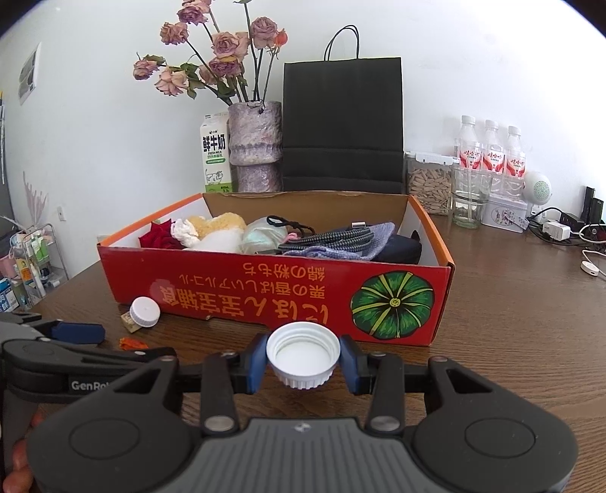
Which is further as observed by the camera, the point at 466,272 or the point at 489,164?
the point at 489,164

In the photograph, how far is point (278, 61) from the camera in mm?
547

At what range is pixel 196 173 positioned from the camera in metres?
0.766

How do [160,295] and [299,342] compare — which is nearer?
[299,342]

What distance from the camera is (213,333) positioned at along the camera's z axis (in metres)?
0.228

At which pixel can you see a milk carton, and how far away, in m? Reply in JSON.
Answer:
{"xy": [217, 156], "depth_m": 0.626}

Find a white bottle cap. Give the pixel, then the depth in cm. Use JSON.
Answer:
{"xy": [303, 355], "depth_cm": 13.3}

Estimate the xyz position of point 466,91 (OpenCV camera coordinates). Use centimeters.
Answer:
(37.7, -42.2, 46.8)

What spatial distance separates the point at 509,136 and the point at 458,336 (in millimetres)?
566

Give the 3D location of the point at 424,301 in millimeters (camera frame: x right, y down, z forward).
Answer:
(83, 19, 181)

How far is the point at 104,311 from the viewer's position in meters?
0.257

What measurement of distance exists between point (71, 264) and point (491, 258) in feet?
6.135

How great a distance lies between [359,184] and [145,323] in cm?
47.4

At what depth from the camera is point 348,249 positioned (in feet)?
0.748

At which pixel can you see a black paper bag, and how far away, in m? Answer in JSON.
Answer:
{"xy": [343, 125], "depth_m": 0.509}

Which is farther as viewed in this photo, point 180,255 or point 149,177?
point 149,177

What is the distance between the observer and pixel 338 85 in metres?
0.476

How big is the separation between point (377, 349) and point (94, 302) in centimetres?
32.0

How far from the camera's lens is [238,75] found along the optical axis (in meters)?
0.466

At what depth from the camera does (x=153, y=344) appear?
0.214m
